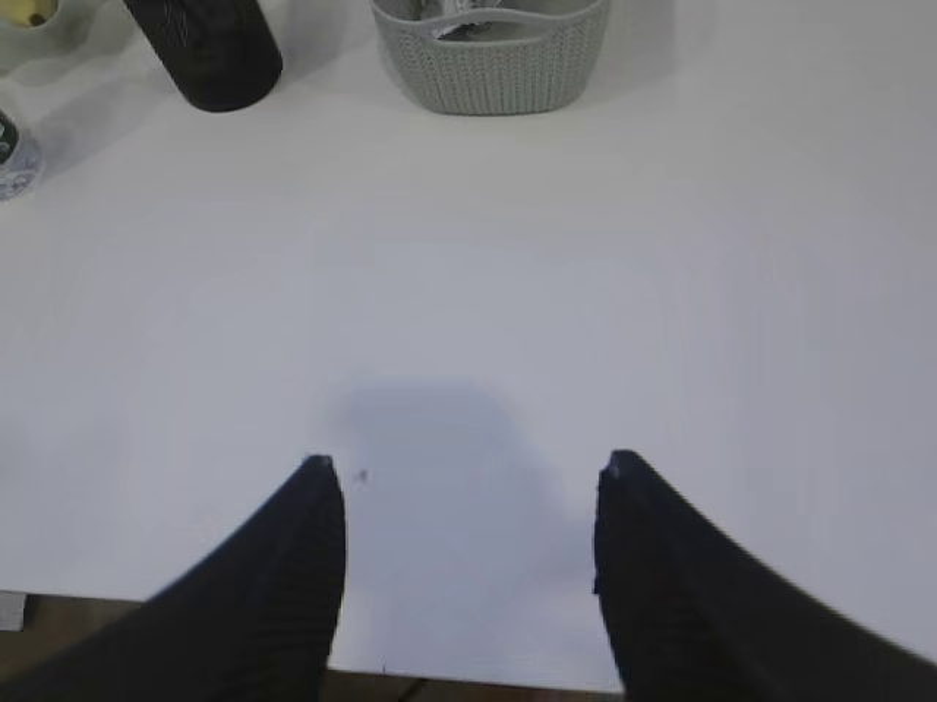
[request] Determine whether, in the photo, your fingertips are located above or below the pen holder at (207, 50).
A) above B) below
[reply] B) below
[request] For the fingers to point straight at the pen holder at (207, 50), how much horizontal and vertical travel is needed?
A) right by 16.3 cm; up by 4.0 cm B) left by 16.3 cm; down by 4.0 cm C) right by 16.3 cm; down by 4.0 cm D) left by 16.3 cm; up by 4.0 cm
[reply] D) left by 16.3 cm; up by 4.0 cm
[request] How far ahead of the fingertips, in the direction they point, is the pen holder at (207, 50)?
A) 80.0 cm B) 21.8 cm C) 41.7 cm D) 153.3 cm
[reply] C) 41.7 cm
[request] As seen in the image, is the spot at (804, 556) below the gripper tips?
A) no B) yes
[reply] B) yes
